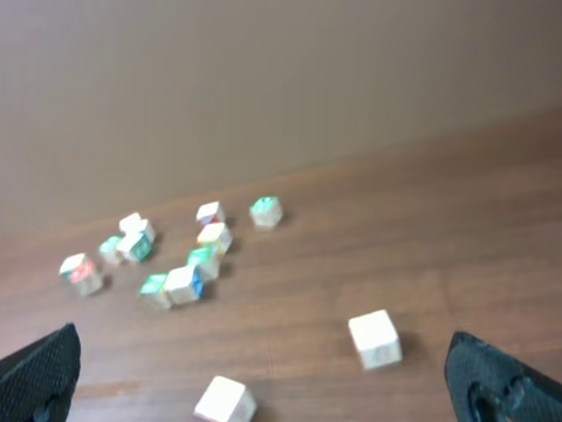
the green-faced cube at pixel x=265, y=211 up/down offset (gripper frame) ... Down 5.6 inches
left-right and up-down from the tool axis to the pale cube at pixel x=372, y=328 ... Right 3.3 inches, then down 5.4 inches
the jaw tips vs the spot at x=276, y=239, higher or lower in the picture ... Lower
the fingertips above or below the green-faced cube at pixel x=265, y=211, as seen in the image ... Below
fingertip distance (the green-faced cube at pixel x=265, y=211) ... 16.3 inches
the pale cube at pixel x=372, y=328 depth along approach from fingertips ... 6.3 inches
